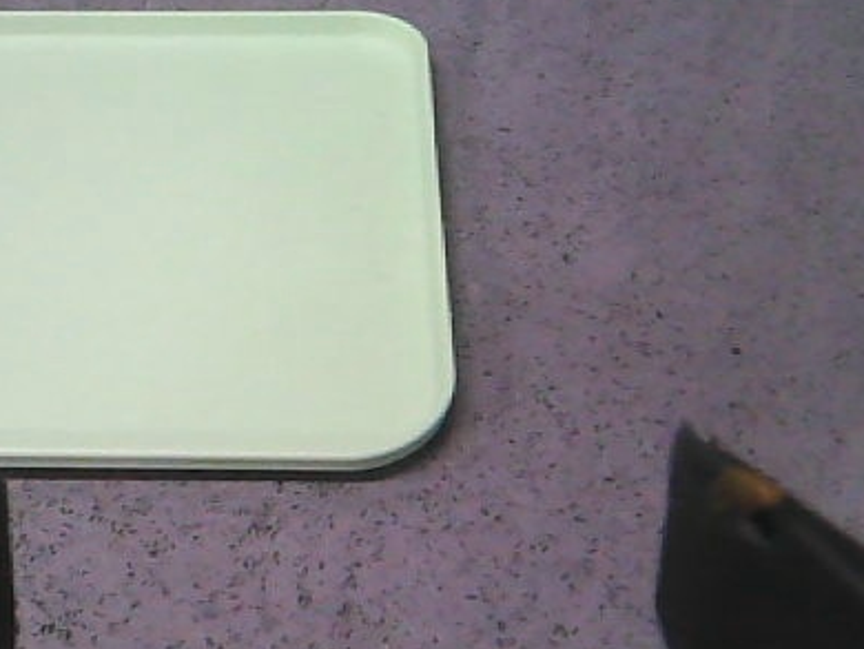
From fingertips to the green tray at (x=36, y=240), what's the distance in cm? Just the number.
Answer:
30.9
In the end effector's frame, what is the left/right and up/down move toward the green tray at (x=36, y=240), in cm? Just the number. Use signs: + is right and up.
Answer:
-10.6, -7.1
